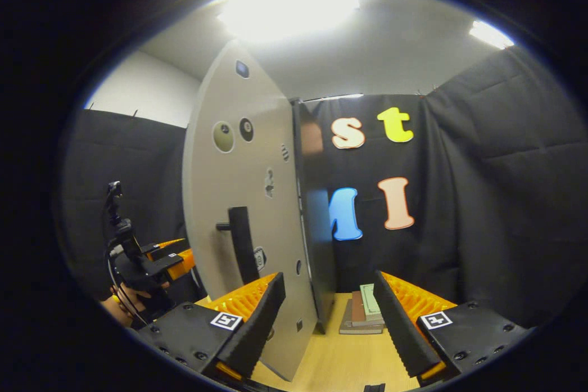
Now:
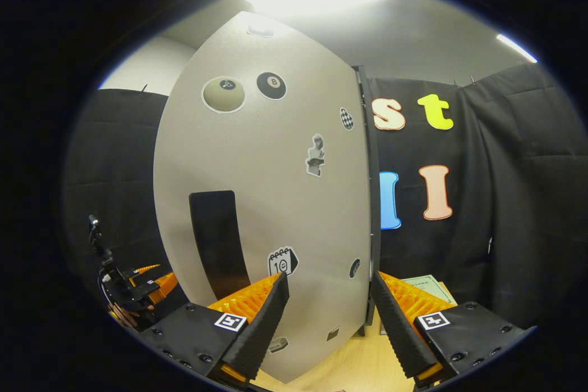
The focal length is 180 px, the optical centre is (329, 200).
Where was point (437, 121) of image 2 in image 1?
[396, 134]
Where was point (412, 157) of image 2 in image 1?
[371, 172]
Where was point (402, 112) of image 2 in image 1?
[361, 129]
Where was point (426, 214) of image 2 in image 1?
[388, 224]
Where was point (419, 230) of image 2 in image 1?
[381, 240]
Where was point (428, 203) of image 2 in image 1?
[389, 214]
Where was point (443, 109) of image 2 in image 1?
[403, 122]
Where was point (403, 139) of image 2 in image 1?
[363, 155]
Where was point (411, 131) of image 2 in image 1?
[370, 147]
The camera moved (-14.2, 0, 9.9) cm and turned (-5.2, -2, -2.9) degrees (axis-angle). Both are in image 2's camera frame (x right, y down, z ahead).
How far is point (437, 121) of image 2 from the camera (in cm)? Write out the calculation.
Match in image 1: (396, 134)
Lens distortion: too large to triangulate
Depth ≈ 74.1 cm
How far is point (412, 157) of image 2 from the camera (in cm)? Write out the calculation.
Match in image 1: (371, 172)
Lens distortion: too large to triangulate
Depth ≈ 77.6 cm
